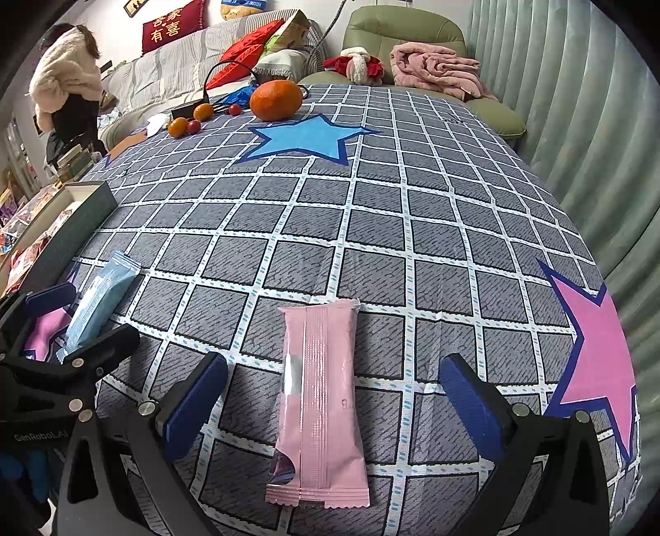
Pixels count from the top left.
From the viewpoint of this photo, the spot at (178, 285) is 13.5 cm away.
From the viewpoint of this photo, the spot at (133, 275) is 13.4 cm away.
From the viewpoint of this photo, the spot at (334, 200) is 18.1 cm away.
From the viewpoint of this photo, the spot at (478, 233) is 16.2 cm away.
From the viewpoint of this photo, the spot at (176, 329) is 11.8 cm away.
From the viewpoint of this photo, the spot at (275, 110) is 27.7 cm away.
